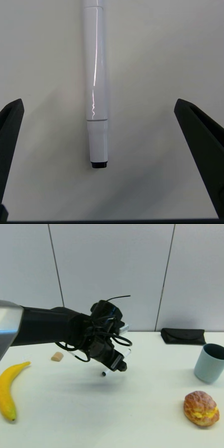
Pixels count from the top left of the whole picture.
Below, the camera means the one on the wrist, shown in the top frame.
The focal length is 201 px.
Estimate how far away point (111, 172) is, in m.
0.166
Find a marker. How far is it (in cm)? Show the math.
Pixel: (96, 93)
Opposite edges: (85, 84), (107, 83)
Apparent size = √((107 - 85)² + (84 - 83)²) = 22 px
Physical size ≈ 1.7 cm
Depth = focal length × physical size / apparent size = 201 × 1.7 / 22 = 15.5 cm
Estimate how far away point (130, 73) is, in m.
0.158
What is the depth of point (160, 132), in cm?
15.9
